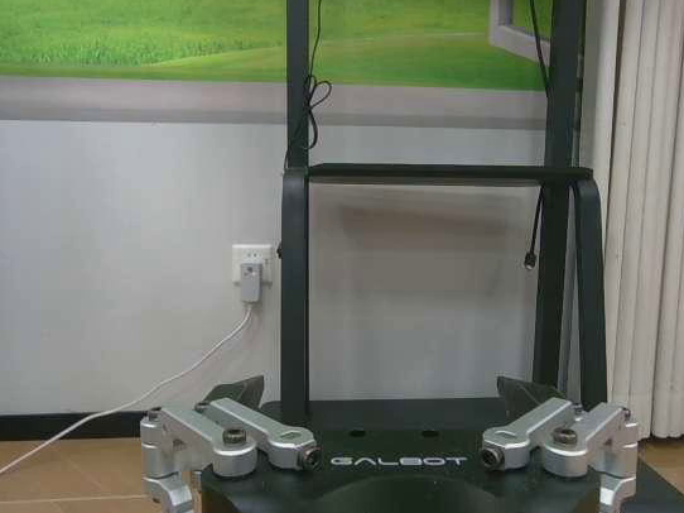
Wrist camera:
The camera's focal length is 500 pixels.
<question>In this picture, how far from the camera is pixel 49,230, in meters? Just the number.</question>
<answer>1.036</answer>
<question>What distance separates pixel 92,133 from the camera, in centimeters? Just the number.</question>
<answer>102.2</answer>
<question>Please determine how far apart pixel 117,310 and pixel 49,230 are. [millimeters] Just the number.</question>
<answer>212</answer>
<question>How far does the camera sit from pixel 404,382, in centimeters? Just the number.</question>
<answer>112.1</answer>
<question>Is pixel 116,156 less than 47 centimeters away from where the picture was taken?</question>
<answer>no</answer>
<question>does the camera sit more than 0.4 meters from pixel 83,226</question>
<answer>yes</answer>
